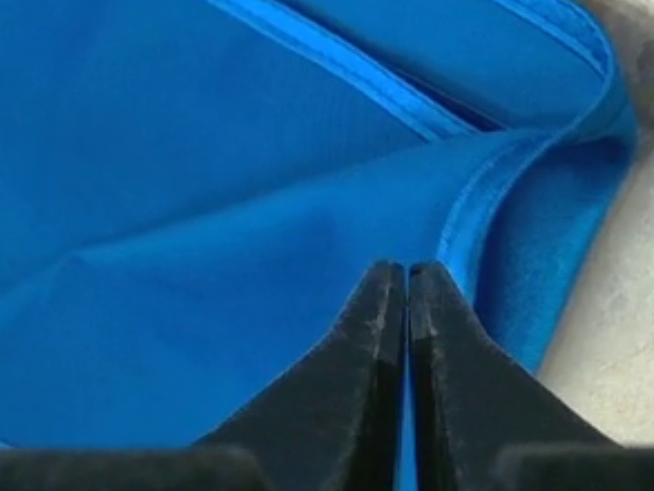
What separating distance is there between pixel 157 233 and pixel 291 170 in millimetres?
65

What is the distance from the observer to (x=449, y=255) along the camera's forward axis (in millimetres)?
172

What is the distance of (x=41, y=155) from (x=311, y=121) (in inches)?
5.12

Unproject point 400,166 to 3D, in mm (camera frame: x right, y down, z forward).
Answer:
(16, -17, 200)

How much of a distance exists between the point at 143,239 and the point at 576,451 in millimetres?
260

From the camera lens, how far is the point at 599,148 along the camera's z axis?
6.46 inches

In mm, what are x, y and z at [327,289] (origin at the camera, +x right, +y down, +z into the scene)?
(1, 10, 233)

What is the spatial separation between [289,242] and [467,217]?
0.237ft

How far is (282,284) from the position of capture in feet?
0.80

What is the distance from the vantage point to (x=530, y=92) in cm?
17.4

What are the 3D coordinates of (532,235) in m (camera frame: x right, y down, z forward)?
(0.038, -0.002, 0.175)

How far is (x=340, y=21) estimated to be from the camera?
201mm

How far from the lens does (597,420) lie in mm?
192

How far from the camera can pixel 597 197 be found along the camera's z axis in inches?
6.62

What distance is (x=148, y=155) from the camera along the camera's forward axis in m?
0.27

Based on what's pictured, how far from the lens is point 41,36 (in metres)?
0.29

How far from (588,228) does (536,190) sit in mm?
12
